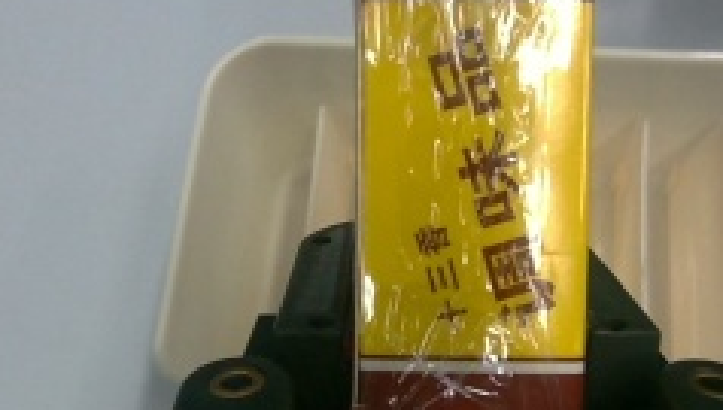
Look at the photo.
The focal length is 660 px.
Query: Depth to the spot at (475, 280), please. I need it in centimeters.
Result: 7.5 centimeters or so.
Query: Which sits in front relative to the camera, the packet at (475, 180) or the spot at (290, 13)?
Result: The packet at (475, 180) is closest.
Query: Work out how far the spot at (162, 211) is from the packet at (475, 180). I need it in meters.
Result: roughly 0.279 meters
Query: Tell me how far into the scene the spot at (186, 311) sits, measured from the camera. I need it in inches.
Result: 8.8 inches or so.
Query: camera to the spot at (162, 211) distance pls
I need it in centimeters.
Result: About 33.1 centimeters.
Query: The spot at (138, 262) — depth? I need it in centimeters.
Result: Roughly 32.2 centimeters from the viewpoint.
